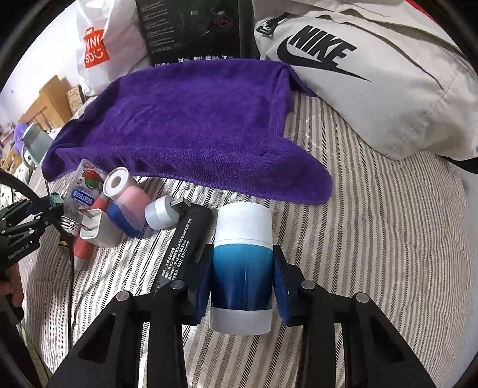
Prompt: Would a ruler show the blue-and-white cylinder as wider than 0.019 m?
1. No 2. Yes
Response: 2.

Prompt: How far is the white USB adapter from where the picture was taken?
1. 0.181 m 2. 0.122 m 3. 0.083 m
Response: 2.

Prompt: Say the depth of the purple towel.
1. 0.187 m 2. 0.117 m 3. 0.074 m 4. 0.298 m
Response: 1.

